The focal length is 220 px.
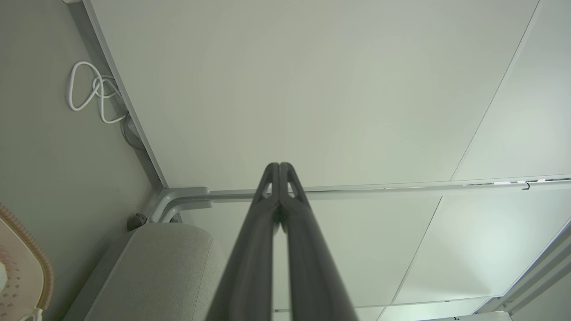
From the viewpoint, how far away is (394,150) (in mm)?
802

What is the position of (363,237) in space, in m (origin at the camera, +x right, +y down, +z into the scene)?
(0.385, 0.418, 1.074)

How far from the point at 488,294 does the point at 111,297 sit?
7.317ft

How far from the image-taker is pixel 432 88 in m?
0.674

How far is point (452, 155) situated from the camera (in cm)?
82.0

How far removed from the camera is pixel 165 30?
564 mm

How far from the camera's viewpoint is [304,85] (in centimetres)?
66.0

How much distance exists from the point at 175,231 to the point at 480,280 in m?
1.846

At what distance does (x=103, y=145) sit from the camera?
2.133 ft

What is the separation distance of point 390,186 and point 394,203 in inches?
4.13

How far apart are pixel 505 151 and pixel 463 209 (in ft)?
0.992

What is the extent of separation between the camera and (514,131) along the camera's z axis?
75.8 cm

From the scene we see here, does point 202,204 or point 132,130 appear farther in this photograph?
point 202,204

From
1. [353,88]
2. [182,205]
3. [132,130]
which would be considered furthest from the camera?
[182,205]

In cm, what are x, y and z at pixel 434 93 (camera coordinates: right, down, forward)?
(47.6, -19.1, 68.4)

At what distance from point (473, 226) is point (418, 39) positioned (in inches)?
38.33

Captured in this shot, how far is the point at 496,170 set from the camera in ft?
2.836

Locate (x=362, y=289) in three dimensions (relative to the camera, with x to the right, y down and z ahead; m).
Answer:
(0.496, 0.886, 1.392)

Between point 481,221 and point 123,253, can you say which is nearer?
point 123,253

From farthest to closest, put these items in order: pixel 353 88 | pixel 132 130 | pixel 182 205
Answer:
pixel 182 205
pixel 132 130
pixel 353 88

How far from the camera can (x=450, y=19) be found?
567 millimetres

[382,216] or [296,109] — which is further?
[382,216]

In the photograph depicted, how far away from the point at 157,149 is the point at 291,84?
53.0 centimetres
